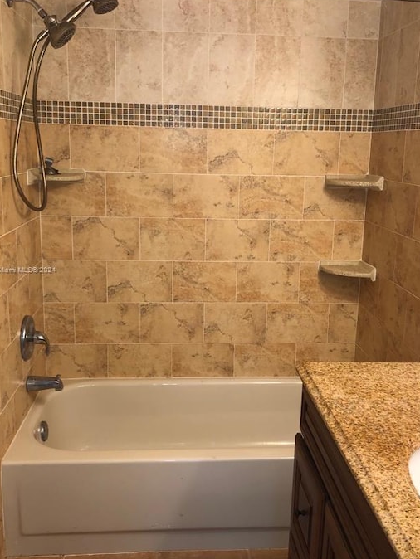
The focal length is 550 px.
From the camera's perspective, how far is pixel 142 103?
2587 millimetres

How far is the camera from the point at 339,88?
2.64 m

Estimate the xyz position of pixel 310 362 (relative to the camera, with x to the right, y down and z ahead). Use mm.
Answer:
(285, 238, 1575)

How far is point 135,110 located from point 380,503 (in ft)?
6.95

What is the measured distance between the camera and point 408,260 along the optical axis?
2.29m

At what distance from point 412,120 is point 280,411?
1.56m

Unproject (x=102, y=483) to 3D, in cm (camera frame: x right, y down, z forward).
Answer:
(-41, 78, 213)

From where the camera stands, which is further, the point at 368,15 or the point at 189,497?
the point at 368,15

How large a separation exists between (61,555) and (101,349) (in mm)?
973

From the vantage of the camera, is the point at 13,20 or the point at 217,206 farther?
the point at 217,206

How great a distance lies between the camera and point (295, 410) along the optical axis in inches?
114

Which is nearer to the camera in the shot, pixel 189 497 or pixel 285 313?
pixel 189 497

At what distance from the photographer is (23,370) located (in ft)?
7.90

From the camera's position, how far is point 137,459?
2.13m

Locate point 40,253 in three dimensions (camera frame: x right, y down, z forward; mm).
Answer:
(-827, -128, 2695)

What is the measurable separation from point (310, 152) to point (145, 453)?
1594 millimetres

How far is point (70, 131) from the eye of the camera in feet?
8.50

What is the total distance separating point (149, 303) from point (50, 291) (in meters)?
0.50

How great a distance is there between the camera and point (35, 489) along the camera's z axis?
213 centimetres

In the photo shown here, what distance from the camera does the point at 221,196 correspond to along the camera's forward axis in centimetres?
271

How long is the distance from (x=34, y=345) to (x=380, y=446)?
181 centimetres
